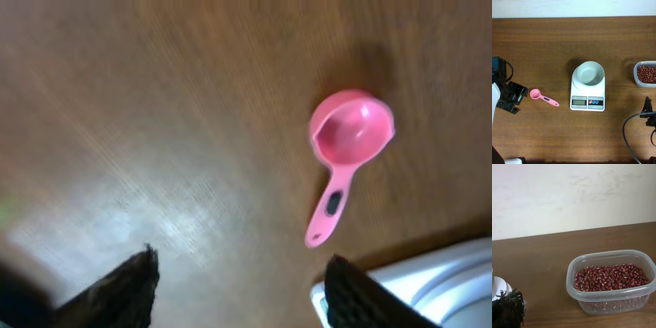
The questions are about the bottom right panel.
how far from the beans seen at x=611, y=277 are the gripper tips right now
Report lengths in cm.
20.1cm

